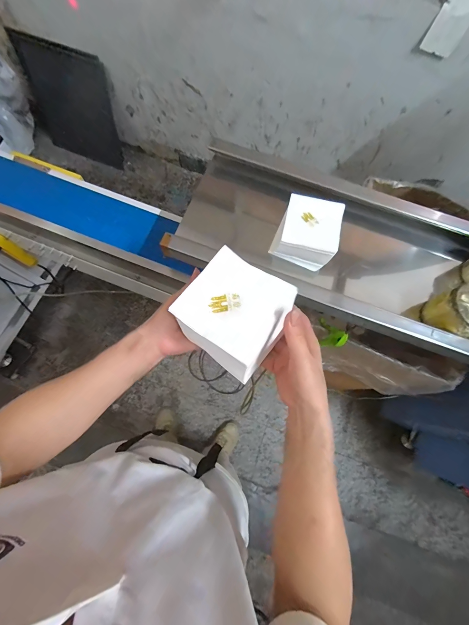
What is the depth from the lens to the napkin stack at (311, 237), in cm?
59.5
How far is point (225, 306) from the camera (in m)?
0.33
